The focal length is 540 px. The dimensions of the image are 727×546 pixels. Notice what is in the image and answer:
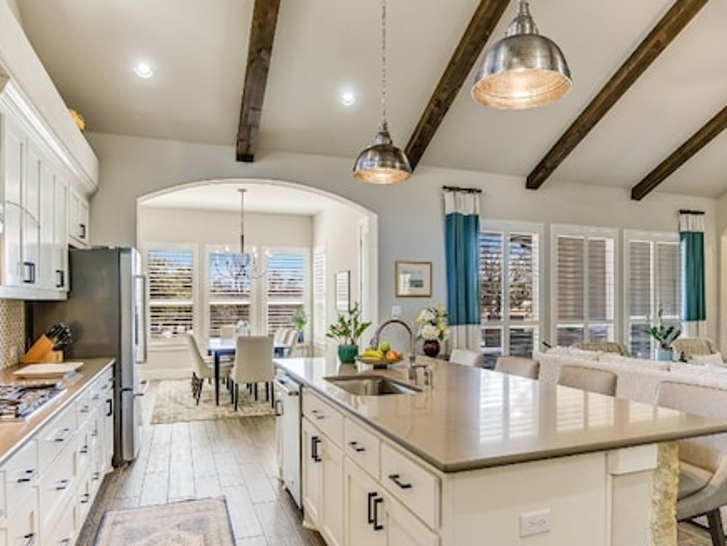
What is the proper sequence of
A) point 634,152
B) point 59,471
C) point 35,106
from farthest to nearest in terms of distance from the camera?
point 634,152 → point 35,106 → point 59,471

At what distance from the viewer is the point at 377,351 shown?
381cm

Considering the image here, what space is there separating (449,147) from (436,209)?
80 centimetres

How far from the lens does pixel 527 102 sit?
2.71 m

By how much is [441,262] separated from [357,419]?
4895 millimetres

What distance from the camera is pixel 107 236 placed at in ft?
18.8

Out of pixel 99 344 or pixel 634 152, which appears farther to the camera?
pixel 634 152

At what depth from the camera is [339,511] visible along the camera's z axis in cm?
263

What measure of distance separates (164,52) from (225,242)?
5.46 meters

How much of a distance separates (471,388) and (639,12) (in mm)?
4453

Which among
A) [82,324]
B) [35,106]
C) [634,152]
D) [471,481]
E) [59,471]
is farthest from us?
[634,152]

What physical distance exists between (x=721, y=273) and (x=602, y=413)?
8.14m

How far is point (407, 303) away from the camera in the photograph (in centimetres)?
687

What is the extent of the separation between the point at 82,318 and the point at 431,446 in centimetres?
386

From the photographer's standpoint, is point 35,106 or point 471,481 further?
point 35,106

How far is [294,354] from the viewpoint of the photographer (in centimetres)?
1035

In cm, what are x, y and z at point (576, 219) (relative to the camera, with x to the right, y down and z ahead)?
(312, -78, 786)

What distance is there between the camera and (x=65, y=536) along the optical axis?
274cm

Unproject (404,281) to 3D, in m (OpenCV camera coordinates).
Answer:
(0.53, 0.11, 6.86)

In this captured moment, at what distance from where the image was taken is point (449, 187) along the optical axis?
7075mm

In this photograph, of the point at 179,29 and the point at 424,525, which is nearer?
the point at 424,525

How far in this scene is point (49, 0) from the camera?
4.48m

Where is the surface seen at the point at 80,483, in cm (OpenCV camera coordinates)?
(-162, 121, 315)
